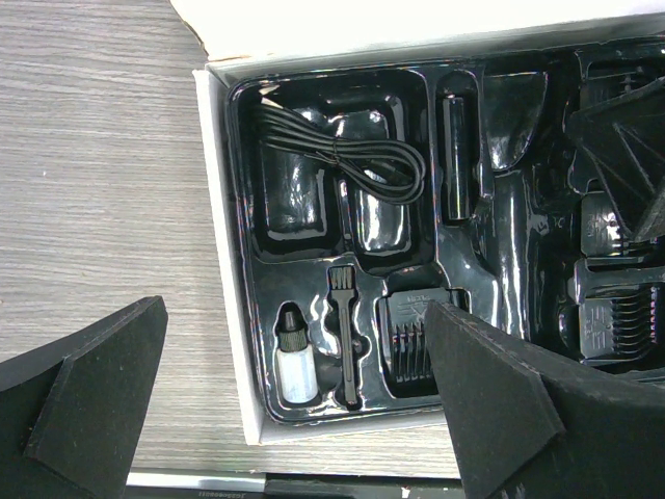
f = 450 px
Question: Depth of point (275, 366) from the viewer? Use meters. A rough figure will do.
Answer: 0.25

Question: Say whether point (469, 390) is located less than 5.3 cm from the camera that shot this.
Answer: no

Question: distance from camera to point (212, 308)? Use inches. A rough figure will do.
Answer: 12

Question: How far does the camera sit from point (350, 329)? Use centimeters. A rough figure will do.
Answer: 25

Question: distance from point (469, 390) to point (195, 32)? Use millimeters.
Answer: 181

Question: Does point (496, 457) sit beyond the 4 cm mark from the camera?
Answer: yes

